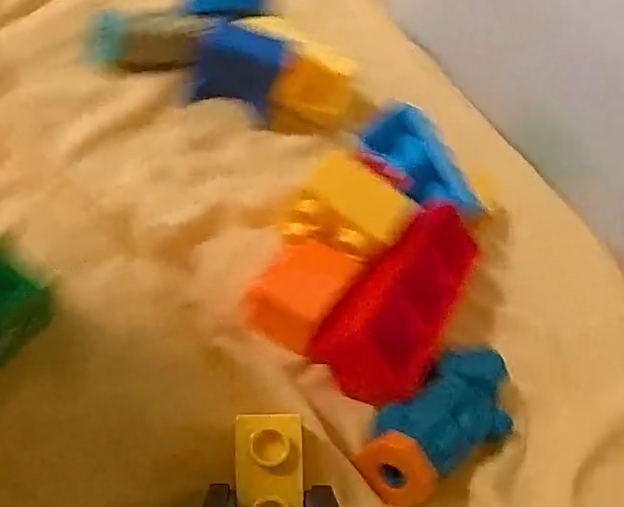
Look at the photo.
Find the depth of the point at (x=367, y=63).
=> about 0.319 meters
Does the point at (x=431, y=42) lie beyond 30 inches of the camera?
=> nope
